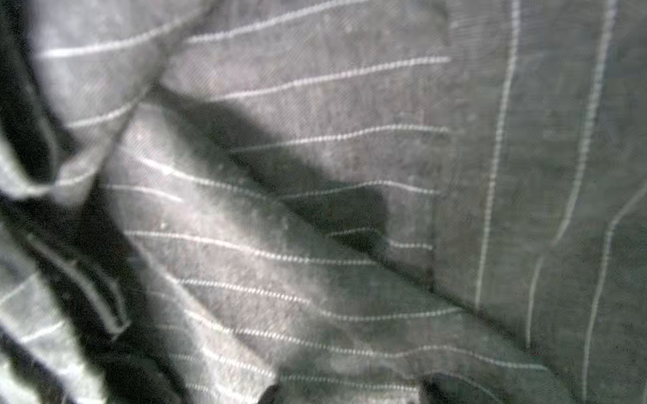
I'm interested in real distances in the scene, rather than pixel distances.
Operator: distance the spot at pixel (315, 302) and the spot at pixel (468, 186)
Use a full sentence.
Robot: The spot at pixel (468, 186) lies at a distance from the spot at pixel (315, 302) of about 4.8 cm.
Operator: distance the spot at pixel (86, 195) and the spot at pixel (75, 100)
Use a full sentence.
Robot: The spot at pixel (75, 100) lies at a distance from the spot at pixel (86, 195) of about 2.7 cm.
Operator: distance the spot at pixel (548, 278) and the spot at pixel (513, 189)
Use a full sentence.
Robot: The spot at pixel (513, 189) lies at a distance from the spot at pixel (548, 278) of about 2.3 cm.
